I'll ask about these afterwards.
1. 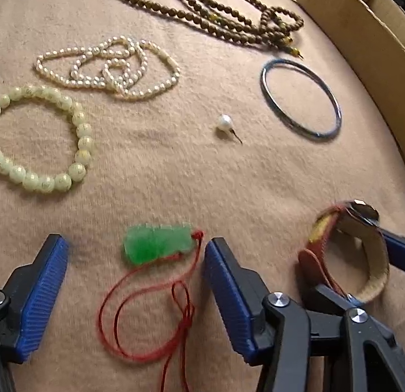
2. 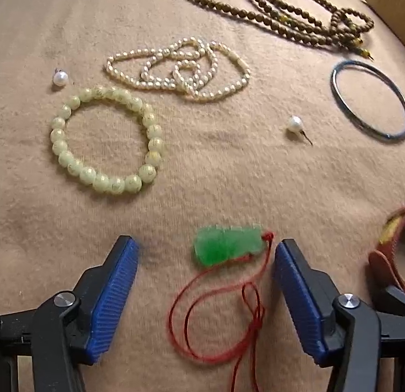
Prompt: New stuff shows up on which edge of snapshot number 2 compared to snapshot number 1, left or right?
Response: Left.

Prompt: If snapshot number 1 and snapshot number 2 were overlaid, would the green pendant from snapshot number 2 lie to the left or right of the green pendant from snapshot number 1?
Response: Right.

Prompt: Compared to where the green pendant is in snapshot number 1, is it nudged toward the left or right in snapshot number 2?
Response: Right.

